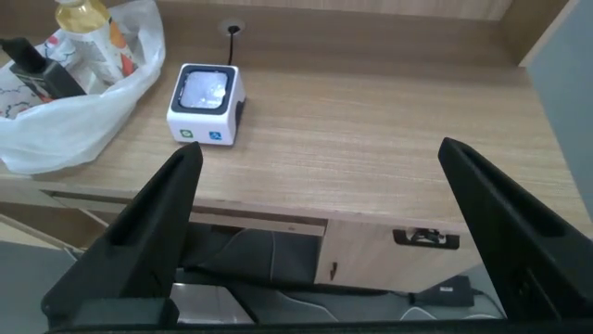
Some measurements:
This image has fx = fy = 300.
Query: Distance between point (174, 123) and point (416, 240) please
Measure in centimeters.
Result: Approx. 41.2 cm.
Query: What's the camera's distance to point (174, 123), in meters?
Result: Approx. 0.443 m.
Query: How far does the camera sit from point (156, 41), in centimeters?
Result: Approx. 53.6 cm.
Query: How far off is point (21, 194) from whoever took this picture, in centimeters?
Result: Approx. 53.6 cm.
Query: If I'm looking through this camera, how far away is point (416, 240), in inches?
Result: Approx. 18.8 in.
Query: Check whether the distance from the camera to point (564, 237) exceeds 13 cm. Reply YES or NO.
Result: NO.
